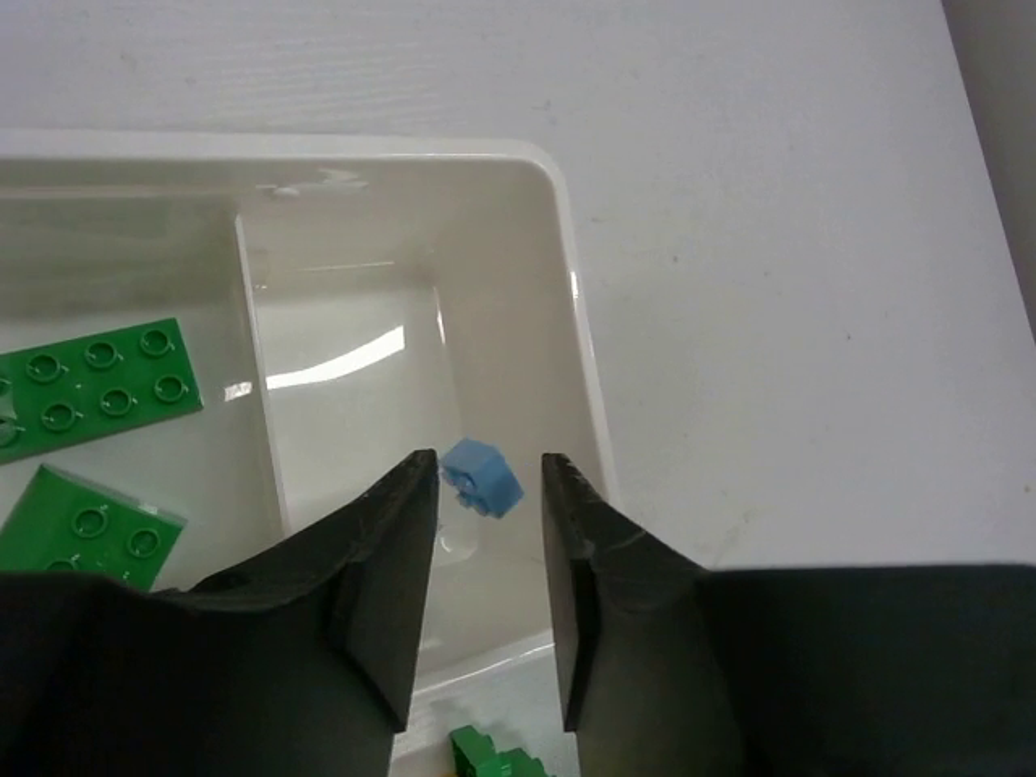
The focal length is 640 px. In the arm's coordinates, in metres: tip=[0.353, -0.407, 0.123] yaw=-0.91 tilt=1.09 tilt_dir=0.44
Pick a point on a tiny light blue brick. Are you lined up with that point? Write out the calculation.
Tiny light blue brick: pixel (483, 479)
Going straight down, the gripper lands at: (483, 468)
Offset right in the picture ≈ 0.000 m
Offset up in the picture ≈ -0.003 m
Picture right, in the arm's axes = (cos(yaw), sin(yaw)) = (cos(-0.91), sin(-0.91)) = (0.614, -0.790)
Picture up, in the arm's axes = (-sin(yaw), cos(yaw)) = (0.790, 0.614)
Move = offset right × picture right + offset up × picture up = 0.000 × (0.614, -0.790) + (-0.003) × (0.790, 0.614) = (-0.002, -0.002) m
New position = tip + move = (0.353, -0.407) + (-0.002, -0.002) = (0.351, -0.409) m
Length of the move = √((-0.002)² + (-0.002)²) = 0.003 m
Lined up (within 0.02 m)? 0.003 < 0.02, so yes
